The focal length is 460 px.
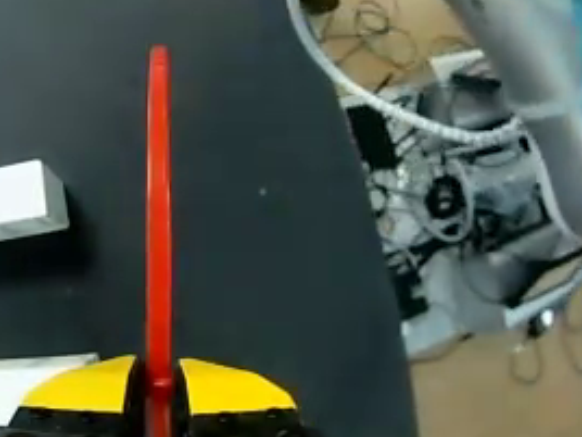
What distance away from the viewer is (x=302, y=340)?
22.99 inches

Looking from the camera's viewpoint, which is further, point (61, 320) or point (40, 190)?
point (61, 320)

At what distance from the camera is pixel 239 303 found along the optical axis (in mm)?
571

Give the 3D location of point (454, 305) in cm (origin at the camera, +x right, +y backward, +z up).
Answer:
(51.3, -134.0, -26.9)

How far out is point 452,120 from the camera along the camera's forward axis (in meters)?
1.22

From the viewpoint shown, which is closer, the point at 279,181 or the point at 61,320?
the point at 61,320

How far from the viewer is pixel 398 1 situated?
1672 millimetres

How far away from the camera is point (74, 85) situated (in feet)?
1.83

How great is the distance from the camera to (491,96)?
125.9cm

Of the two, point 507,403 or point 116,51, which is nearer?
point 116,51

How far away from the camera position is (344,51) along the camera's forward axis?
5.127ft

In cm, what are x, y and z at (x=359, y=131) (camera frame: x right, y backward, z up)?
(21.7, -139.5, 25.9)

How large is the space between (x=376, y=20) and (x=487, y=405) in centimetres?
146.8

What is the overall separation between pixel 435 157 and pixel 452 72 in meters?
0.25

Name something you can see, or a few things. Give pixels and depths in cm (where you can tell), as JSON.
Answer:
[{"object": "red tape", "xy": [155, 192]}, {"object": "black table", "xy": [5, 61], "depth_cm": 53.7}]

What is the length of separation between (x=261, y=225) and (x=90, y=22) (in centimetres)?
38.3

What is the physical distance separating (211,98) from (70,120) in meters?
0.20

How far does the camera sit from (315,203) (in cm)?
61.6
